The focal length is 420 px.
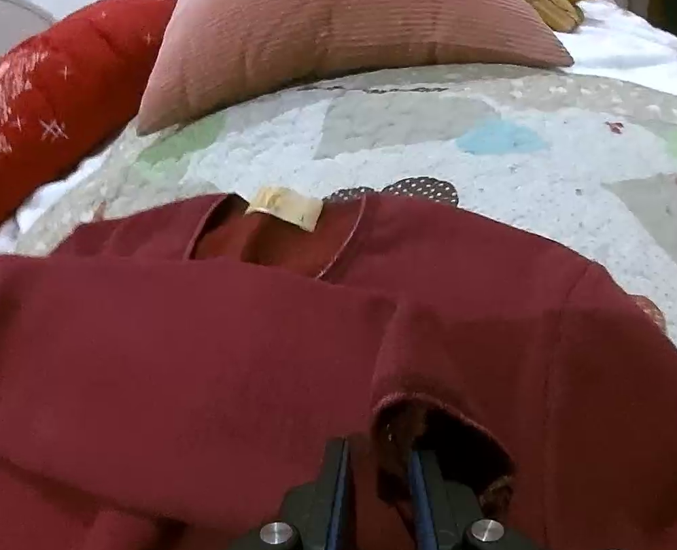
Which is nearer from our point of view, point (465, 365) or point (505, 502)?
point (505, 502)

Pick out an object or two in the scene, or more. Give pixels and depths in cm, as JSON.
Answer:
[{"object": "patchwork quilt", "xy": [505, 164], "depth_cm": 22.4}, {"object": "pink cushion", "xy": [342, 21], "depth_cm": 31.7}, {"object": "maroon sweater", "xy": [247, 381], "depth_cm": 13.5}]

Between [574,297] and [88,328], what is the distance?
0.20 meters

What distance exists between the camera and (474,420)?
3.97 inches

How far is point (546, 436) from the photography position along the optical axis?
0.10 metres

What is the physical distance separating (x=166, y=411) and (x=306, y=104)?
25.4 centimetres

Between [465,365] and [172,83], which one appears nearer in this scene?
[465,365]

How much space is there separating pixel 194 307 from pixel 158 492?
0.241ft

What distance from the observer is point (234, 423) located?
12.7cm

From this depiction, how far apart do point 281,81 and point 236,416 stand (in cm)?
30.6

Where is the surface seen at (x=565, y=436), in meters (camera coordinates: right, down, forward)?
(0.067, 0.046, 0.103)

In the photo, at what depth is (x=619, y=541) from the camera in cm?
8.1

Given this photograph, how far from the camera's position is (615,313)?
12.2cm

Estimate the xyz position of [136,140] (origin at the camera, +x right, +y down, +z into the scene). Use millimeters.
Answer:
(-199, -138, 364)

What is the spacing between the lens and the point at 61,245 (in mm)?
248

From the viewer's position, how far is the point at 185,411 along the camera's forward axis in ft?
0.43

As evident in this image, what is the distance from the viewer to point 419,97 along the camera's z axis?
0.972ft

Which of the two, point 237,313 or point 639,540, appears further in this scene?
point 237,313
